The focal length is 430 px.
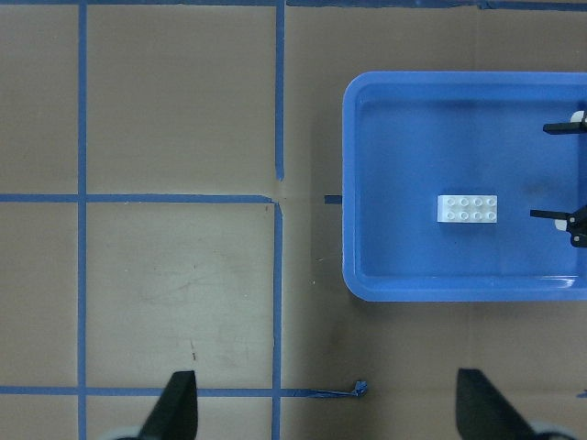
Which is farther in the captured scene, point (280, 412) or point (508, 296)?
point (280, 412)

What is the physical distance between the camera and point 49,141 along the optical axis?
1.701 ft

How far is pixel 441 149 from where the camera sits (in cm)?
51.8

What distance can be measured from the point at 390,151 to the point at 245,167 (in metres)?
0.178

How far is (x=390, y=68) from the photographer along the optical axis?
1.695 ft

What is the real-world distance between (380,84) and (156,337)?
1.326ft

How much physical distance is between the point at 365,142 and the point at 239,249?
20.2cm

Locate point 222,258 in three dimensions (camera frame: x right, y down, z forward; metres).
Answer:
(-0.090, 0.046, 0.522)

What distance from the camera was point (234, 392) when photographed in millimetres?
525

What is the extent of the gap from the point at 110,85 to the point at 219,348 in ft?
1.143

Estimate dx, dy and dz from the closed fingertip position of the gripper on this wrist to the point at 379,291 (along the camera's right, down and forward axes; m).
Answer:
(0.084, 0.023, 0.333)

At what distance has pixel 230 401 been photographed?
1.723 feet

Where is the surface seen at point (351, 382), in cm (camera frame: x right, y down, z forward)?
(6.9, 19.9, 52.5)

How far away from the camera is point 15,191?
519mm

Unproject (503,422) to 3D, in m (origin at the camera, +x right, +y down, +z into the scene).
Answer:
(0.055, 0.053, 0.112)

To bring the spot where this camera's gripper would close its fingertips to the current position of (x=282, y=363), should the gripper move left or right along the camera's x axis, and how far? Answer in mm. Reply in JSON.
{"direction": "left", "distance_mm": 29}

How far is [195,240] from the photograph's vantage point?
1.711 ft

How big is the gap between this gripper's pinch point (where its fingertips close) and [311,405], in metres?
0.403

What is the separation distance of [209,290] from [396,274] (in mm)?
230

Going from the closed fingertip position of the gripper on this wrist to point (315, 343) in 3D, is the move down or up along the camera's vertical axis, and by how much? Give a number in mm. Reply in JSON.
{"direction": "down", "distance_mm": 92}

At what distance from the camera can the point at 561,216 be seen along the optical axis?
47.7cm

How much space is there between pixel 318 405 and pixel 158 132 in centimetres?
38.9

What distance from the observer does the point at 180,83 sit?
51.7 centimetres
